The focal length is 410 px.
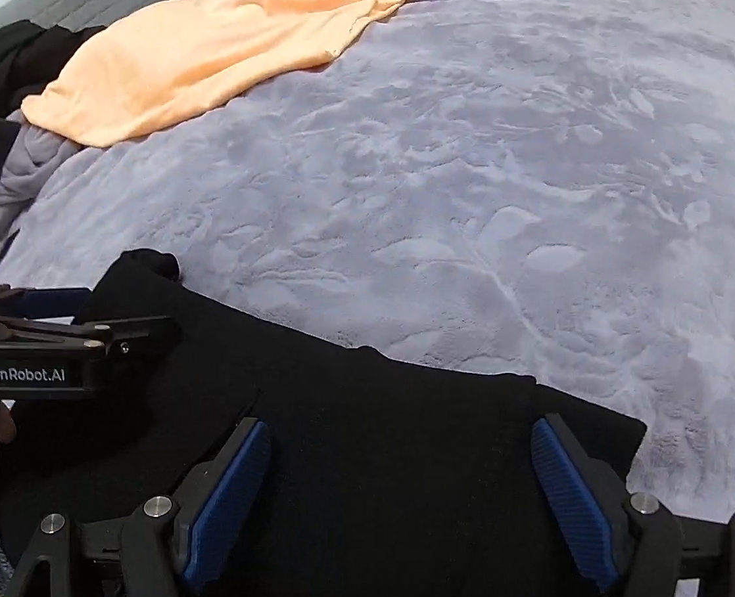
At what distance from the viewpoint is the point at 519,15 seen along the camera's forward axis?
34.3 cm

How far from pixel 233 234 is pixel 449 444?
182mm

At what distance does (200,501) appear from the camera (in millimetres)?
77

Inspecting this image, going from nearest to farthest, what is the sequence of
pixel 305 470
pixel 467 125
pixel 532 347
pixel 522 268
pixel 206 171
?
pixel 305 470
pixel 532 347
pixel 522 268
pixel 467 125
pixel 206 171

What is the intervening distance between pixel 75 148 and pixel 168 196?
0.348 metres

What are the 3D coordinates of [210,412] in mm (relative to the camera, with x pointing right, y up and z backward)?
(-63, -44, -147)

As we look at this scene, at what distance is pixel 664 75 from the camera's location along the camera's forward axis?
233 millimetres

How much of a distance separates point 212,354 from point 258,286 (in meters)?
0.050

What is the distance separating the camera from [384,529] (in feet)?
0.349

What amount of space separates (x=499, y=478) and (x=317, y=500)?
0.057m

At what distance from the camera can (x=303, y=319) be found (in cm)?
18.2

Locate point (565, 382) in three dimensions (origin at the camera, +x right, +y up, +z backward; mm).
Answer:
(72, -30, -132)

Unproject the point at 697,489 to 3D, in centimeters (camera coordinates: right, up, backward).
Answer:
(11.2, -6.5, -9.2)

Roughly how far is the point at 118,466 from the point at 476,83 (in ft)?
1.105

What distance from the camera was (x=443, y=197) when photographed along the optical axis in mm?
211

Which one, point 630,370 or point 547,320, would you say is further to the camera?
point 547,320

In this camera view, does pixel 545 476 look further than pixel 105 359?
No

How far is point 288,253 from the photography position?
21.2cm

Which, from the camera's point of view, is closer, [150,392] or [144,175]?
[150,392]

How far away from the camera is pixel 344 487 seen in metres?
0.118

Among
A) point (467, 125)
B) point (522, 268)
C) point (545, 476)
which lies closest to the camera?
point (545, 476)

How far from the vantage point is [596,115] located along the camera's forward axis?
22.3 cm

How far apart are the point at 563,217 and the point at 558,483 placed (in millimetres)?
137
